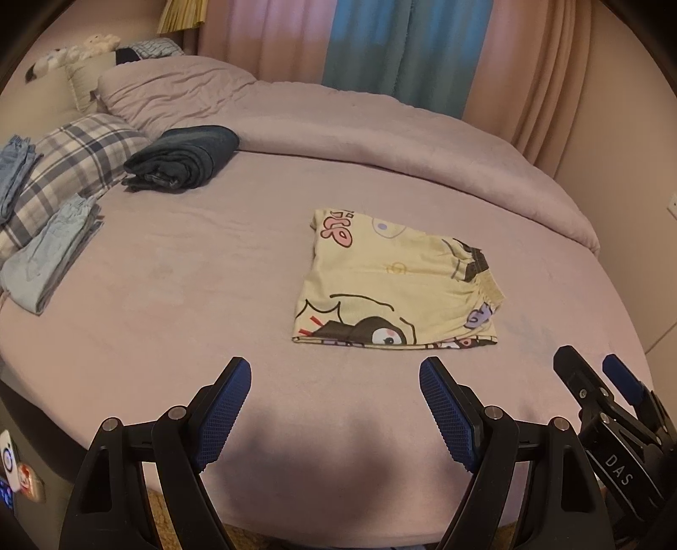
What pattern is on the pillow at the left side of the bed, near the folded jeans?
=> It has a plaid pattern of dark and light crossing stripes.
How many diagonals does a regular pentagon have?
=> A regular pentagon has five diagonals.
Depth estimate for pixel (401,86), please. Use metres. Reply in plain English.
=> The camera's distance to pixel (401,86) comes out to 0.993m.
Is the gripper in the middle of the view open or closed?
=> It is open, with a wide gap between its two fingers.
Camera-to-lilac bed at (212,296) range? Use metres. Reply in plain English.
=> The lilac bed at (212,296) appears at a camera distance of 0.281m.
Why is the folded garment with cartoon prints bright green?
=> It's pale yellow, not green.
